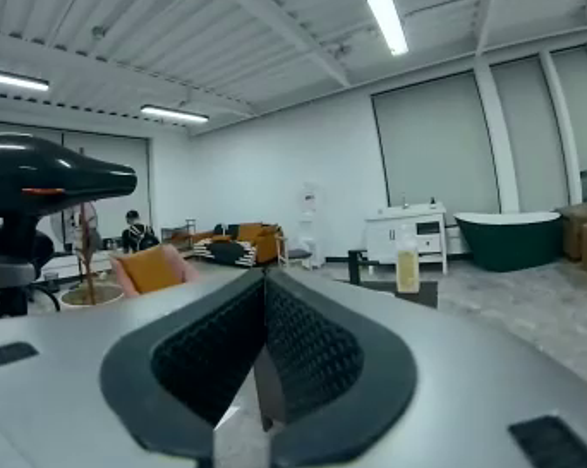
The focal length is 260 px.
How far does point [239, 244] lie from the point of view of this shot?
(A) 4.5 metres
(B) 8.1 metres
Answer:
(A)
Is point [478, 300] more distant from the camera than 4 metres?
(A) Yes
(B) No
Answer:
(B)
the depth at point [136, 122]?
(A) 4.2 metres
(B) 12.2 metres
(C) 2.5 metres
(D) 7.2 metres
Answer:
(A)
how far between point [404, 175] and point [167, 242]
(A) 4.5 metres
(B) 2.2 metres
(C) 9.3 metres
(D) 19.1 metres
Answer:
(A)
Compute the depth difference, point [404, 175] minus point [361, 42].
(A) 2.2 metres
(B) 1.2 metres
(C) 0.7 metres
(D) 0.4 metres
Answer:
(B)
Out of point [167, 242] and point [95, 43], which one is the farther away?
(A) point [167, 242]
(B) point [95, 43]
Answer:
(A)
